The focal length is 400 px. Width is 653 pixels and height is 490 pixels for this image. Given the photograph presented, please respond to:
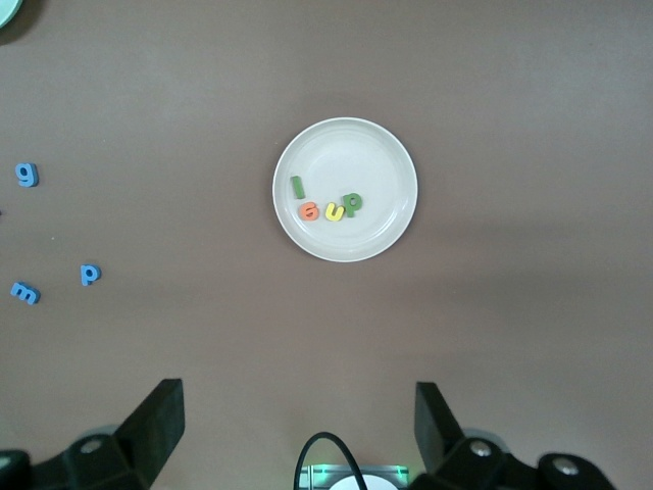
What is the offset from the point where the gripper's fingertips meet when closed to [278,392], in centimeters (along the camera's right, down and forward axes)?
(-7.4, 18.3, 49.2)

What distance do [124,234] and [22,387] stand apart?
1.131ft

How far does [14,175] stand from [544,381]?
2.862ft

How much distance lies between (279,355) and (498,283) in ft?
1.182

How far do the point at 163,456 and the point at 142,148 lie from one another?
20.36 inches

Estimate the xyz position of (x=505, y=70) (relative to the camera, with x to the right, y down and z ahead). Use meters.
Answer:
(0.233, -0.232, 0.516)

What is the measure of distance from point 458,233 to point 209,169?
37.0cm

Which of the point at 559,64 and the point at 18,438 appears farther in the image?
the point at 18,438

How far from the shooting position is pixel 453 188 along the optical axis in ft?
1.832

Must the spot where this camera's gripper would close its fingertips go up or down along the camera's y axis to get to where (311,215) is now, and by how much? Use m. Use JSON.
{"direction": "up", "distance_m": 0.104}

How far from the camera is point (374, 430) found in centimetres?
67.1

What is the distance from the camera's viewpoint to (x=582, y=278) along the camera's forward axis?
23.13 inches

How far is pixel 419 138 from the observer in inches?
21.33

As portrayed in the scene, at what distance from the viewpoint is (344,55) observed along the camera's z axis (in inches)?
20.34

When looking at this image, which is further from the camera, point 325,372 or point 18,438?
point 18,438

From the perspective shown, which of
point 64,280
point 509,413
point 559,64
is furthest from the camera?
point 509,413

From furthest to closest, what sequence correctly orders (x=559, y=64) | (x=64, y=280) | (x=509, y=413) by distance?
(x=509, y=413), (x=64, y=280), (x=559, y=64)

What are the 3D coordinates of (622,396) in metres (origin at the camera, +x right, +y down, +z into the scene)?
(0.478, 0.244, 0.637)

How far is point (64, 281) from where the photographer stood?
61.3cm

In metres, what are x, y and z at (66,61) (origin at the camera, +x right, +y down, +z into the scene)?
(-0.354, -0.249, 0.527)

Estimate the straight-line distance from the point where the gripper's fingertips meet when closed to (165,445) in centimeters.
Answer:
5.5

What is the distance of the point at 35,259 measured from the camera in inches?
23.80

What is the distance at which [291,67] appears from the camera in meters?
0.522

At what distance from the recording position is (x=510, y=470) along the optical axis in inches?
3.96

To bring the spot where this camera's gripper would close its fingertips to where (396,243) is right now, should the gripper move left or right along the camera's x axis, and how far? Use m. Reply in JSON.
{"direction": "right", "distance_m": 0.110}

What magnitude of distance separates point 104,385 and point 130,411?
0.208 ft
